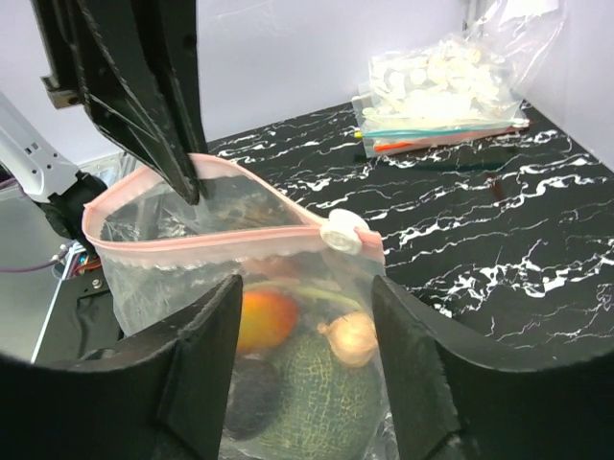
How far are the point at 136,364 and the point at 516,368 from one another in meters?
0.058

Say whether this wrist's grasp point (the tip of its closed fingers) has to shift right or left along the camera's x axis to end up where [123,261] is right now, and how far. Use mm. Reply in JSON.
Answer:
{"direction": "left", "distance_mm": 91}

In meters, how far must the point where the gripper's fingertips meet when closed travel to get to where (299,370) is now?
0.182

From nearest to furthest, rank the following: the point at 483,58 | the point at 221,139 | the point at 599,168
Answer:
the point at 599,168 < the point at 483,58 < the point at 221,139

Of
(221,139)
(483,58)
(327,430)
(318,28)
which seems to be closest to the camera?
(327,430)

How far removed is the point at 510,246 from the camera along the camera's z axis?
489 millimetres

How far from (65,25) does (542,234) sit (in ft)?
1.759

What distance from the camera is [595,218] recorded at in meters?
0.492

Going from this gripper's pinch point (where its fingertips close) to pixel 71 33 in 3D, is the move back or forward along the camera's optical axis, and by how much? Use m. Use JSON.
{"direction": "forward", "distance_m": 0.020}

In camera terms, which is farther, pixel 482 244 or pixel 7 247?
pixel 7 247

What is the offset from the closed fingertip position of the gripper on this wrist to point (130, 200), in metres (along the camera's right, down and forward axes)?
(-0.105, -0.039, 0.073)

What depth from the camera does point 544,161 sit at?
578 millimetres

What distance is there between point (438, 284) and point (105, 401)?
46.6 centimetres

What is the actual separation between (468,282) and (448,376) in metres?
0.435

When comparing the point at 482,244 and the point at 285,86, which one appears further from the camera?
the point at 285,86

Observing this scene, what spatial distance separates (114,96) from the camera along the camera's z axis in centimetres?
19.2

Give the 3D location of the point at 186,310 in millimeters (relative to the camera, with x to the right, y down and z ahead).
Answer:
(-35, 22, 105)

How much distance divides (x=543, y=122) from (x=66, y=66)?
69.8cm

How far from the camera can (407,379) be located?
0.318ft

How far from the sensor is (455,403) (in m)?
0.066

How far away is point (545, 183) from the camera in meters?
0.548

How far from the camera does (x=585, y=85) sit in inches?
21.64

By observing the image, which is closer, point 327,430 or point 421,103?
point 327,430

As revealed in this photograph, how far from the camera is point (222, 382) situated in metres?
0.114

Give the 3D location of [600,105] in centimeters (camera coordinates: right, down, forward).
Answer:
(41.7, -18.5, 53.5)

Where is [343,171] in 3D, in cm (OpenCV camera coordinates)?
(5.8, -11.0, 65.7)

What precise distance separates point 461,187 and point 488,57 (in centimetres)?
27.9
